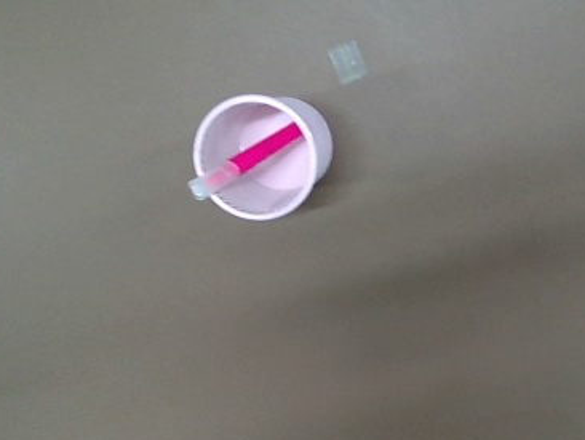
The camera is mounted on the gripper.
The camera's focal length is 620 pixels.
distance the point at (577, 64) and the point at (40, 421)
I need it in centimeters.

61.8 centimeters

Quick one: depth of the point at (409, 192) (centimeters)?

Roughly 53.0 centimeters from the viewpoint.

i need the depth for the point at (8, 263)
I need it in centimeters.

Around 62.1 centimeters.

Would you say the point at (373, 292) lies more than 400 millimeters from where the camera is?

yes

